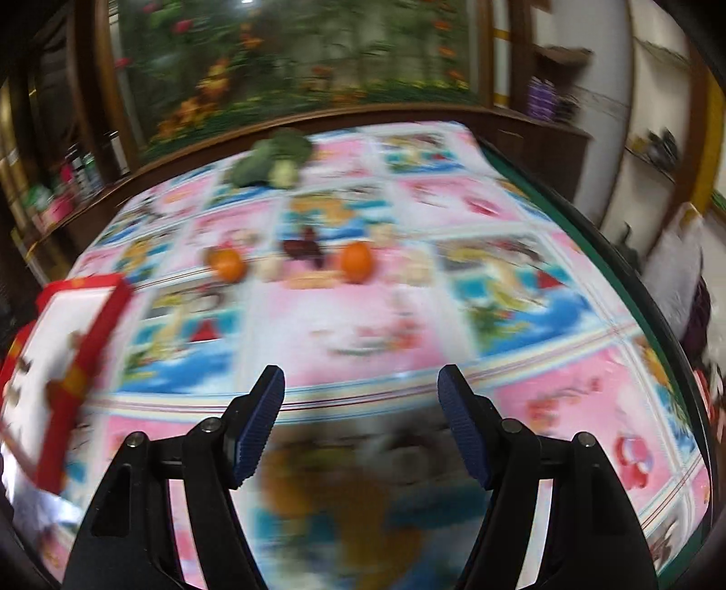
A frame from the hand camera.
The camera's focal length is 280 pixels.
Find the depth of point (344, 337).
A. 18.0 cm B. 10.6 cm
A
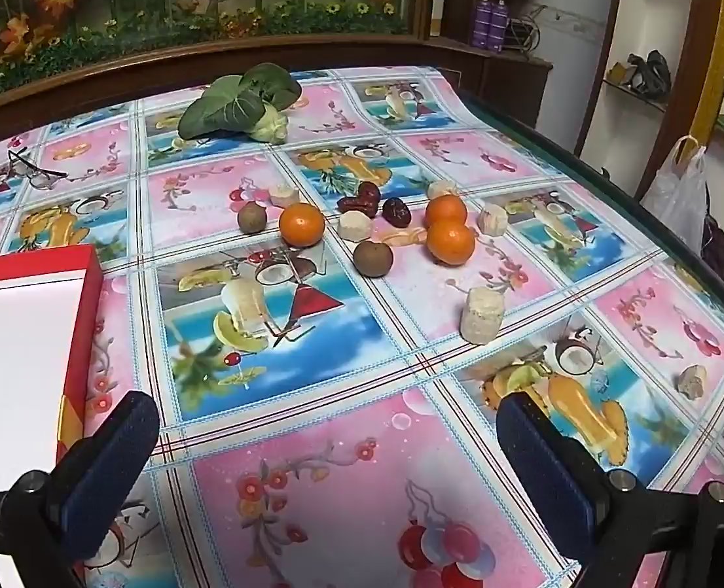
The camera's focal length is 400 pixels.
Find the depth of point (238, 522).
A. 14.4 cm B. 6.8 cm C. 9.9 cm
A
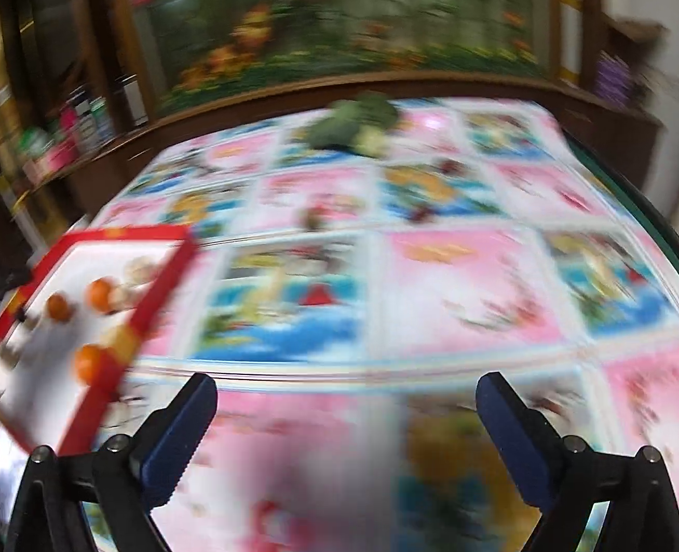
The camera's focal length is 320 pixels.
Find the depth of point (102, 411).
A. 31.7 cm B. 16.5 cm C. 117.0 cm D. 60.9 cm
B
